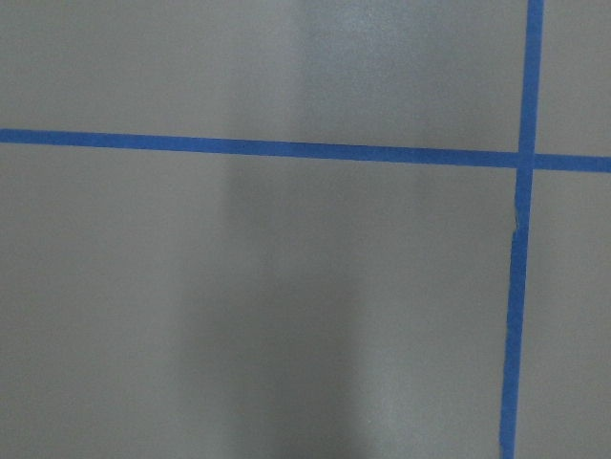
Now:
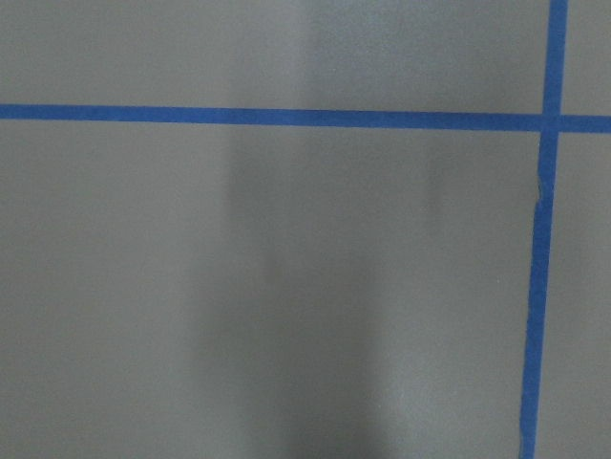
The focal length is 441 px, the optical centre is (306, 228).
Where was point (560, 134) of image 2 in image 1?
[535, 171]
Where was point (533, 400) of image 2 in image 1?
[511, 415]
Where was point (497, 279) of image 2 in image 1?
[478, 302]
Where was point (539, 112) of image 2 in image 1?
[516, 151]
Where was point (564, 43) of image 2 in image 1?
[537, 90]
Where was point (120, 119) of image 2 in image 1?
[129, 146]
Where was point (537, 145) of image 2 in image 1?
[514, 180]
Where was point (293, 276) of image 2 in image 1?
[289, 297]
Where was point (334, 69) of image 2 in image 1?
[331, 106]
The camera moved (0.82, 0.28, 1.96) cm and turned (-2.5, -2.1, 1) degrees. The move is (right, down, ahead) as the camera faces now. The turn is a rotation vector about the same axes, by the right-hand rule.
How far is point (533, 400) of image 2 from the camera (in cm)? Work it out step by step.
Same point in image 1: (511, 415)
Lens distortion: small
Corrected for the turn = (511, 415) rotated by (2.5, 2.1, -1) degrees = (530, 392)
Disparity in y = 392 − 400 = -8 px, too small to triangulate
Depth by eye ≈ 26.1 cm
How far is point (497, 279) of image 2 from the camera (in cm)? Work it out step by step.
Same point in image 1: (478, 302)
Lens distortion: small
Corrected for the turn = (478, 302) rotated by (2.5, 2.1, -1) degrees = (497, 280)
Disparity in y = 280 − 279 = 1 px, too small to triangulate
Depth by eye ≈ 26.0 cm
